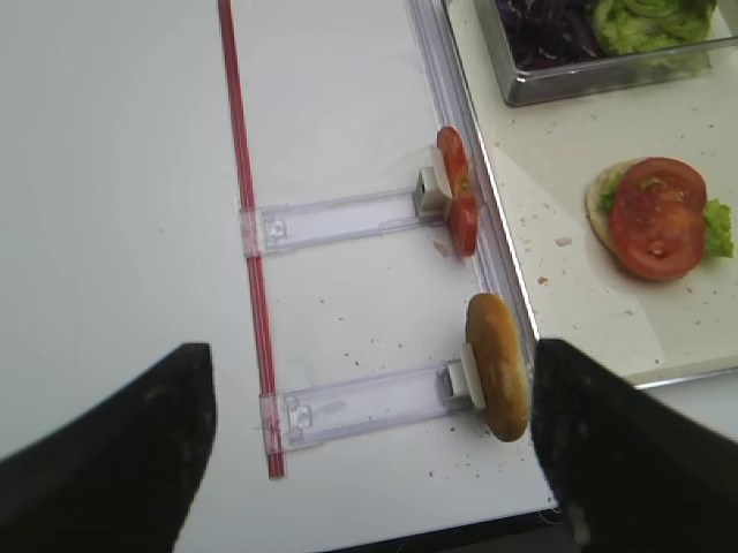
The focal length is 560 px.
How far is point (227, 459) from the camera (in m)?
0.372
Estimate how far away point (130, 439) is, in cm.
8.2
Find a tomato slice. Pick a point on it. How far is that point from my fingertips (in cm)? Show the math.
Where the fingertips would meet: at (375, 379), depth ≈ 12.1 cm
Tomato slice: at (657, 219), depth ≈ 39.2 cm
Ahead = object depth - fingertip depth = 39.2 - 12.1 = 27.1 cm
Right of the fingertips ≈ 19.7 cm
Down from the fingertips ≈ -4.9 cm
Distance = sqrt(ahead^2 + right^2 + down^2) = sqrt(27.1^2 + 19.7^2 + (-4.9)^2) = 33.9 cm
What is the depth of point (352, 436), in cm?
37.6
